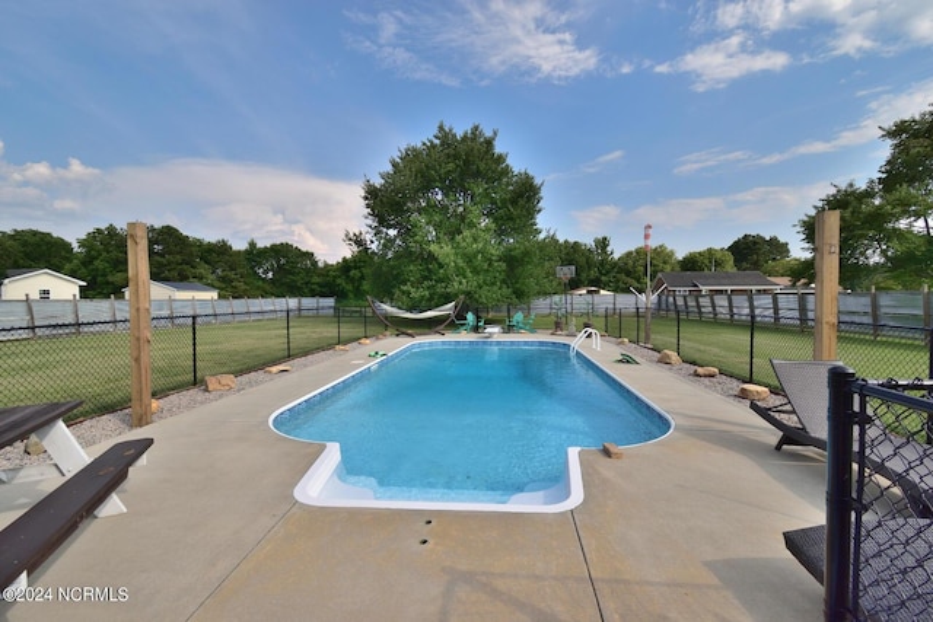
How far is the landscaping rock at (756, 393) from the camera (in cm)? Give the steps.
Edge pixels: (738, 389), (770, 395)
True size: about 40.5 cm
Size in the image = sqrt((770 - 738)^2 + (395 - 389)^2) = 33 px
Focal length: about 410 px
Distance = focal length * true size / size in the image = 410 * 40.5 / 33 = 503.2 cm
